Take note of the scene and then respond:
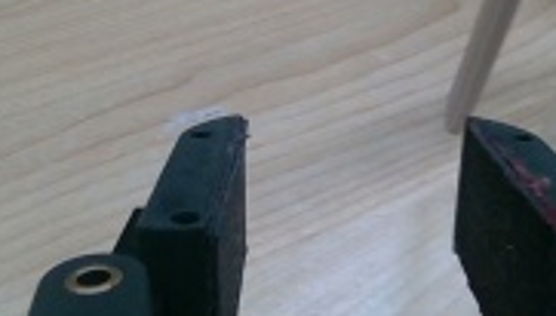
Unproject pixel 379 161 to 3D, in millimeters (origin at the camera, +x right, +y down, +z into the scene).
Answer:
(32, 1, 213)

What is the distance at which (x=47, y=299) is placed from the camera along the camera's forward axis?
0.066m

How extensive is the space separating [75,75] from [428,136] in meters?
0.125

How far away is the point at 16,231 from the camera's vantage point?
0.601 feet

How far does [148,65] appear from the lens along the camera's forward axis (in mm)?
243

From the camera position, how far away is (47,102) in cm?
22.5

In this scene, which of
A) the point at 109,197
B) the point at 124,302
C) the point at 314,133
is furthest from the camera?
the point at 314,133

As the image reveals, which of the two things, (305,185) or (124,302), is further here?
(305,185)

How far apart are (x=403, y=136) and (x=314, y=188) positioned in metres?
0.040

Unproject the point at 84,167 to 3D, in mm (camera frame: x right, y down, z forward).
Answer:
(-58, 3, 203)

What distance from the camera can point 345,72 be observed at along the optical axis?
0.813ft

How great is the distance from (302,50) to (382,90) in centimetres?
3.7

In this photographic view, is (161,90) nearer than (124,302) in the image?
No

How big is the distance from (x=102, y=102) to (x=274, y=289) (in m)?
0.095

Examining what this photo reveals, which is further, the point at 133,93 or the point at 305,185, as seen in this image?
the point at 133,93

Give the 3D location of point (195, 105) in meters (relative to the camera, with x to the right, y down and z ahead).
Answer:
(-0.028, -0.018, 0.227)

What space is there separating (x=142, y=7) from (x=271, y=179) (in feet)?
0.362

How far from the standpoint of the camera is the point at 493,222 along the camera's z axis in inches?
3.49

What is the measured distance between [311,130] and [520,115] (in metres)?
0.076

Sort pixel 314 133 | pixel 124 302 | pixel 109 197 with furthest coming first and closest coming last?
pixel 314 133, pixel 109 197, pixel 124 302

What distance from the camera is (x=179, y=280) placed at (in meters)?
0.075

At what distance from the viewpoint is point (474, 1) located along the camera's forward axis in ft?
0.963

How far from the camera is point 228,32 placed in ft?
0.863
